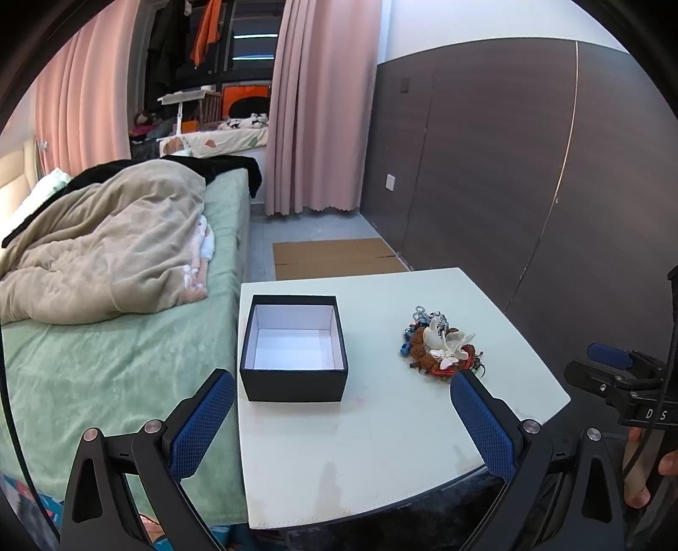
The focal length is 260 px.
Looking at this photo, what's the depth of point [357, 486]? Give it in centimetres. 19.7
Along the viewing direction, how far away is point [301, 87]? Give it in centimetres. 120.3
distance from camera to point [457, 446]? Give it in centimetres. 23.1
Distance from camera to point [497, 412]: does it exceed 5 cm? yep
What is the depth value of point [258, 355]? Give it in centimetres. 31.1
